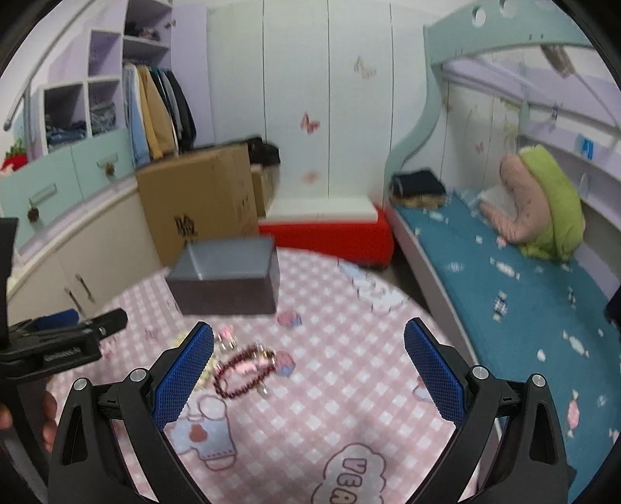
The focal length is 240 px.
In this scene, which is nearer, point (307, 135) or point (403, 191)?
point (403, 191)

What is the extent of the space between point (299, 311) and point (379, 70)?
152.5 cm

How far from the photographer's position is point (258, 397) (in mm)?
213

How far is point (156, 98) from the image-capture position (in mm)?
845

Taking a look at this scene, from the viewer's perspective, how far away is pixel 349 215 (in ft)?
4.383

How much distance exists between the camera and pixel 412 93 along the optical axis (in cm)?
115.1

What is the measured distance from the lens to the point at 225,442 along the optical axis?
6.63 inches

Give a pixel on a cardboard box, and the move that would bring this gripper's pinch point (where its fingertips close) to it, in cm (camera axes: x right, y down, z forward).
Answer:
(202, 194), offset (-40.3, -28.4, 71.9)

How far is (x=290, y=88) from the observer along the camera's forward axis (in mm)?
1203

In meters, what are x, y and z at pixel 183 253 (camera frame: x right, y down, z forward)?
(-0.186, -0.007, 0.330)

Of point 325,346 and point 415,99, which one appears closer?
point 325,346

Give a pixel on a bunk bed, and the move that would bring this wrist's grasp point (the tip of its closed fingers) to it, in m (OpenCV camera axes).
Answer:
(505, 279), offset (0.813, 0.051, 0.600)

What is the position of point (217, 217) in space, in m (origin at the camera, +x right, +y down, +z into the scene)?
(-0.353, -0.163, 0.911)

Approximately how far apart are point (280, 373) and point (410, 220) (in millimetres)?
1147

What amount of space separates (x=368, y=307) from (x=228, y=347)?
19.0 centimetres

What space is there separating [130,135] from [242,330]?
114.8 cm

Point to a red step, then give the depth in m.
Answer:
(326, 233), 1.339 m

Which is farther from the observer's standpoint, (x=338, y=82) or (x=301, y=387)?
(x=338, y=82)

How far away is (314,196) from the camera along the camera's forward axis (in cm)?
160.3

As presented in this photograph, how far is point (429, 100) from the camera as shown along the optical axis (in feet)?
3.741
